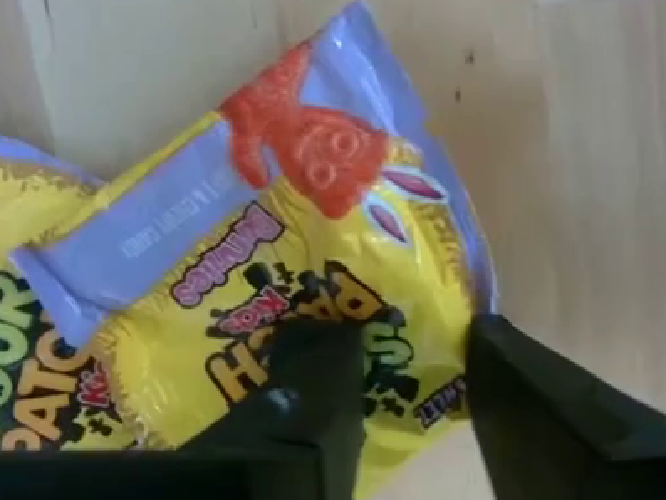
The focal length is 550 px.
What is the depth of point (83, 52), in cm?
9.1
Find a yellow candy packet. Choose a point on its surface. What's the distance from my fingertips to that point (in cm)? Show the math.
Where the fingertips would meet: at (430, 340), depth ≈ 10.9 cm
Yellow candy packet: at (294, 215), depth ≈ 8.1 cm
Ahead = object depth − fingertip depth = 8.1 − 10.9 = -2.8 cm
Right of the fingertips ≈ -2.3 cm
Down from the fingertips ≈ -2.3 cm
Total distance = √(ahead² + right² + down²) = √((-2.8)² + (-2.3)² + (-2.3)²) = 4.3 cm
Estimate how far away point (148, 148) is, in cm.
9.4
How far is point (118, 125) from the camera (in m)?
0.094
